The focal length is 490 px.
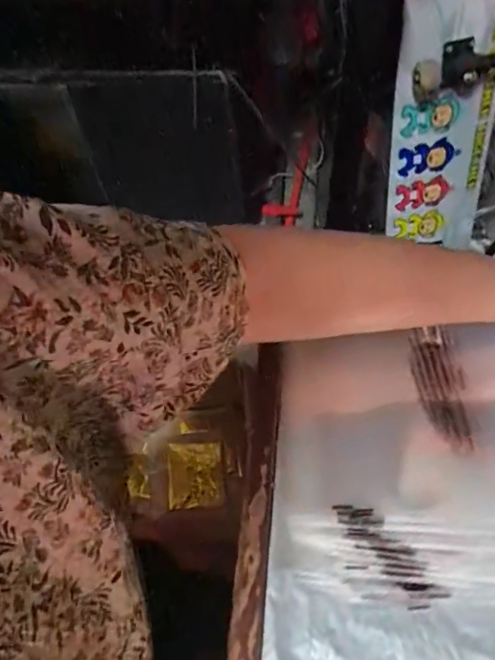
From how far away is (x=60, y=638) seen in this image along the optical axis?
9.17 inches

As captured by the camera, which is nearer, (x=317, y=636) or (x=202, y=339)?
(x=202, y=339)

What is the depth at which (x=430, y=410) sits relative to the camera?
0.43 m

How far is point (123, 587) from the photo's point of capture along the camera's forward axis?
27.8 centimetres

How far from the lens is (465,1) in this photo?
34.25 inches

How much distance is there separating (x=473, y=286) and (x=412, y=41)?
0.78 metres

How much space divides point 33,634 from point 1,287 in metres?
0.15

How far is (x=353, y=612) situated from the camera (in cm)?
34.7

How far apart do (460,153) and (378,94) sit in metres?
0.22

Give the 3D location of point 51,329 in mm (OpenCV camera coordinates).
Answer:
(-87, 0, 215)

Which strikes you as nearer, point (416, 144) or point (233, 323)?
point (233, 323)

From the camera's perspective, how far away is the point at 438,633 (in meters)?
0.34

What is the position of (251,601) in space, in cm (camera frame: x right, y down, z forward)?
(0.2, 18.7, 34.3)

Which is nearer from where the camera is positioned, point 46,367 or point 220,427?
point 46,367

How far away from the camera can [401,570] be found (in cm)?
35.1

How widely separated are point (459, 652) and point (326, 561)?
3.91 inches

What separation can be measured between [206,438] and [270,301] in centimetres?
79.2

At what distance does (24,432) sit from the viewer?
201mm

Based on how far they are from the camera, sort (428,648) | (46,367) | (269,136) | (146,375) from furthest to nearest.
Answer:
(269,136), (428,648), (146,375), (46,367)

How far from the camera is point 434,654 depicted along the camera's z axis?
13.24 inches

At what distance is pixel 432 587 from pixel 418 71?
800mm

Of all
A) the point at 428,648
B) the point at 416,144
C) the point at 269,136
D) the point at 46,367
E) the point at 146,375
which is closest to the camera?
the point at 46,367

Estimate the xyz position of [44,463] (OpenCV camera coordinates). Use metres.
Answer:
(-0.089, 0.058, 0.213)
